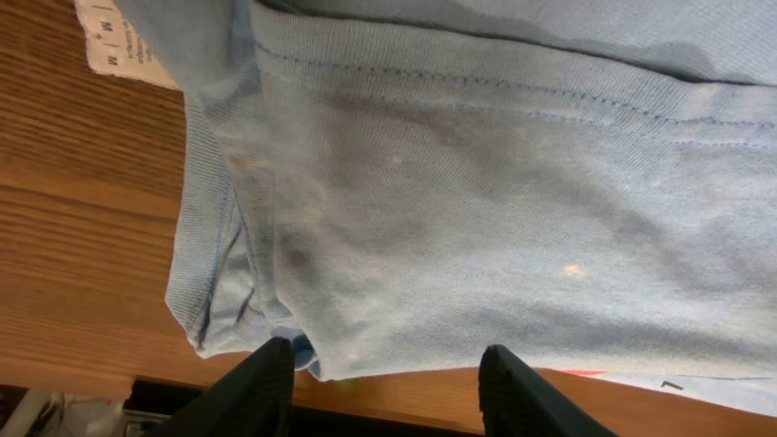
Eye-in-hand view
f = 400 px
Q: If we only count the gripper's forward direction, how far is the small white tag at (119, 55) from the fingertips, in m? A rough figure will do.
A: 0.04 meters
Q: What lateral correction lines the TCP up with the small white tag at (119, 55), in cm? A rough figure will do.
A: 7 centimeters left
